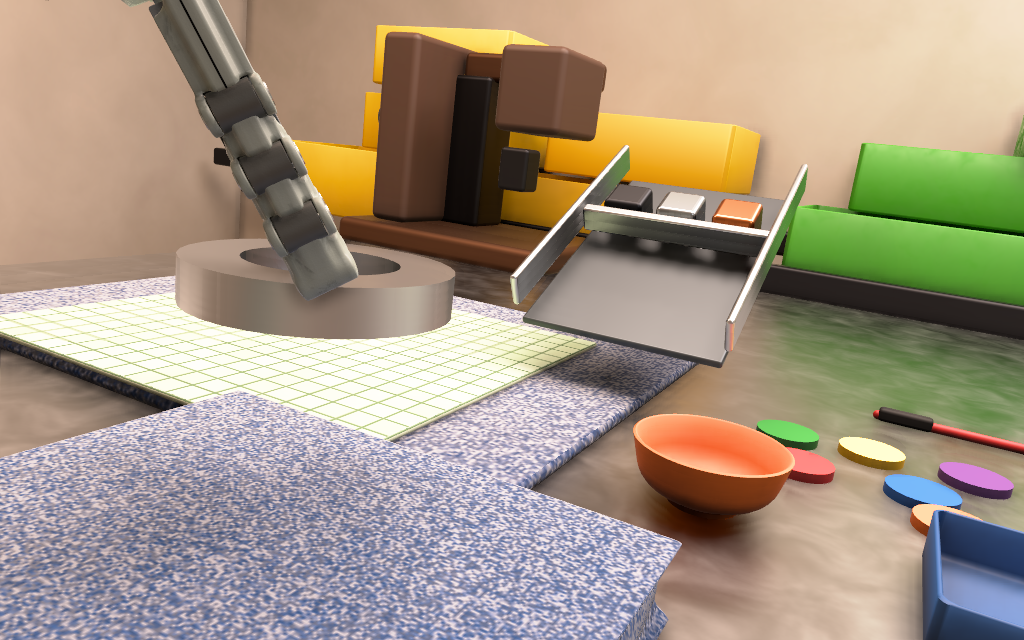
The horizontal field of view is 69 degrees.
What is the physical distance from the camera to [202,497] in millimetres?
367

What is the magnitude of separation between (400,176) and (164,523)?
126.9 centimetres

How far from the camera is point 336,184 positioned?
197.2 cm

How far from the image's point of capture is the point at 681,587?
0.42 metres

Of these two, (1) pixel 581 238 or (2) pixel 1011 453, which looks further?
(1) pixel 581 238

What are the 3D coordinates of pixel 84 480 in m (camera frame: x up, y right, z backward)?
(-0.079, -0.211, -0.370)

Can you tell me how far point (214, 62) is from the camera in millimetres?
256

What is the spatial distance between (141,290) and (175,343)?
253mm

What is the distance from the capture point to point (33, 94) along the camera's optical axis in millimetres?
2209

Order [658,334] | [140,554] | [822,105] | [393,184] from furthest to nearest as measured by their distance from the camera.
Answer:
[822,105] → [393,184] → [658,334] → [140,554]

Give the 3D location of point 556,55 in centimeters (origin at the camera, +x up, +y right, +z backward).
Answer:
(48.3, 8.1, -137.0)

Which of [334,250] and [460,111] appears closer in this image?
[334,250]

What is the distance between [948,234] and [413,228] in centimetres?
101.5

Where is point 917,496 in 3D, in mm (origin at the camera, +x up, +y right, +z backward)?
(-134, 307, -568)

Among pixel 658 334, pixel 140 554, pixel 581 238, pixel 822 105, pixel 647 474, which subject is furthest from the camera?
pixel 822 105

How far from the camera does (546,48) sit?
1.38 meters

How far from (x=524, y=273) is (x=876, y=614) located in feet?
1.39

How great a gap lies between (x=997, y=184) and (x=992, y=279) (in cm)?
29.7

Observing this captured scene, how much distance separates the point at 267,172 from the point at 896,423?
0.70m

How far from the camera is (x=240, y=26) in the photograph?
279.7cm

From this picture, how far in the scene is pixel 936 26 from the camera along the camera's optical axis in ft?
5.88

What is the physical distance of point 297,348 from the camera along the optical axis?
0.72m
